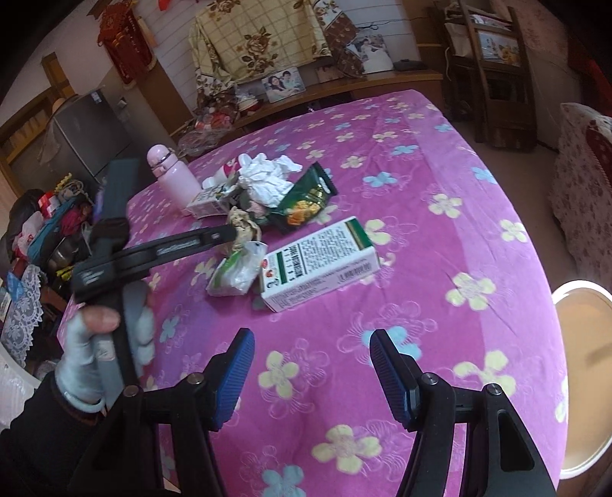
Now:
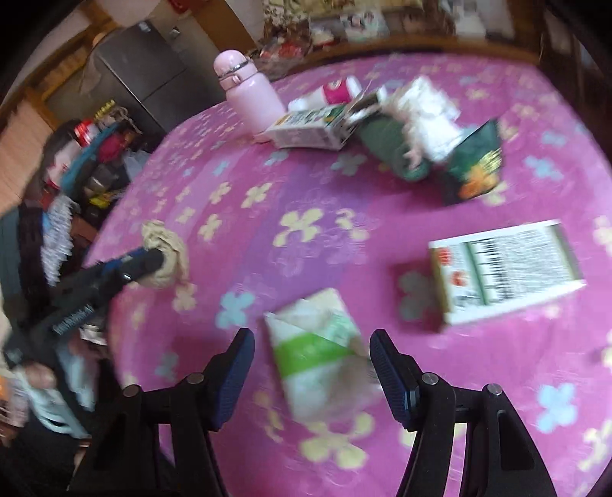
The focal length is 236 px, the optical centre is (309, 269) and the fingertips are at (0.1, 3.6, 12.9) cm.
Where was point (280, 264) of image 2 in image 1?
[193, 295]
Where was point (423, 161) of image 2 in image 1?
[266, 210]
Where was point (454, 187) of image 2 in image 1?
[282, 220]
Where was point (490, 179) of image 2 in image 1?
[314, 206]
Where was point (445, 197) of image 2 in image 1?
[281, 228]
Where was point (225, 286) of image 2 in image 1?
[164, 315]
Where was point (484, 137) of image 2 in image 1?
[308, 179]
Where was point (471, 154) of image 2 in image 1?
[295, 195]
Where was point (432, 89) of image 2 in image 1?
[262, 162]
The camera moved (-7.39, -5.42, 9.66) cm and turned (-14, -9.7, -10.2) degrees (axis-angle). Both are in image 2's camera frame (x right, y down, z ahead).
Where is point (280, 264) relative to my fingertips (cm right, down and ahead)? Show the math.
In image 1: (193, 295)
Lens distortion: small
Corrected for the turn = (193, 295) rotated by (14, 9.7, 10.2) degrees = (240, 221)
Disparity in y = 221 - 264 = -43 px
Pixels from centre = 221 - 269 = -48 px
Depth = (focal length × move down - pixels from centre × move ahead) / disparity = (236 × (-5.42) - (-48) × 9.66) / (-43) = (-1279.12 - (-463.68)) / (-43) = -815.44 / (-43) = 19.0 cm
Right of the camera = (x - centre x) × depth / focal length = (280 - 309) × 19.0 / 236 = -2.3 cm
Down from the camera = (y - centre y) × depth / focal length = (264 - 269) × 19.0 / 236 = -0.4 cm
Offset = (right, down, depth) - fingertips = (-2.3, -0.4, 19.0) - (0.1, 3.6, 12.9) = (-2.4, -4.0, 6.1) cm
Is that point where the fingertips would close? no
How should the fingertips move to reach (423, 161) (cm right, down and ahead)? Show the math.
In image 1: (266, 210)
Lens distortion: too large to triangulate
Estimated depth ≈ 13.9 cm
Right of the camera ≈ 8.0 cm
Down from the camera ≈ -7.6 cm
Offset = (right, down, depth) - fingertips = (8.0, -7.6, 13.9) - (0.1, 3.6, 12.9) = (7.9, -11.2, 1.0) cm
Is that point where the fingertips would close? no
